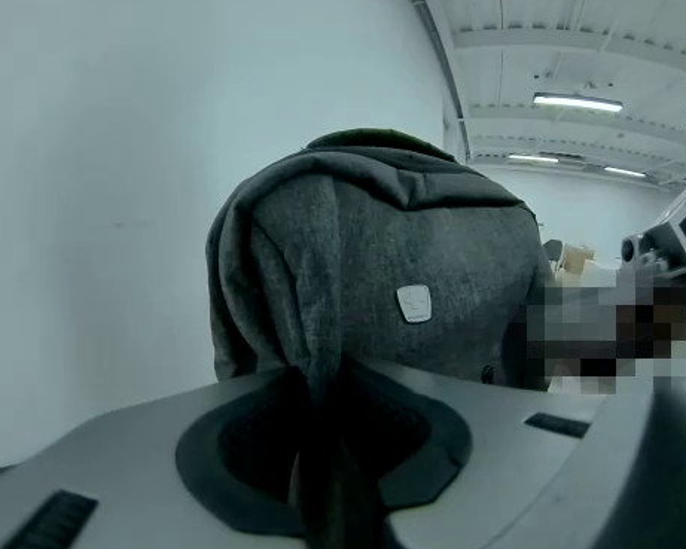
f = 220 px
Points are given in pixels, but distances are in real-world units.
Question: Give an estimate of the distance between the point at (337, 95) and the point at (401, 42). Reply in plain English.
Answer: As the crow flies, the point at (337, 95) to the point at (401, 42) is 90.8 centimeters.

Question: Relative to the camera, is the point at (337, 95) nearer than the point at (154, 192)? Reply YES or NO.
Answer: NO

Question: From this vantage point, how far off is the point at (479, 103)? Reply in plain English.
Answer: The distance from the camera to the point at (479, 103) is 268.0 centimeters.

Question: nearer the camera? the point at (417, 119) or the point at (329, 104)
Reply in plain English.
Answer: In this photo, of the point at (417, 119) and the point at (329, 104), the one closer to the camera is the point at (329, 104).

Question: How far does the point at (396, 109) lie from the point of view of this shot? Reply in plain English.
Answer: The distance from the camera to the point at (396, 109) is 94.5 centimeters.

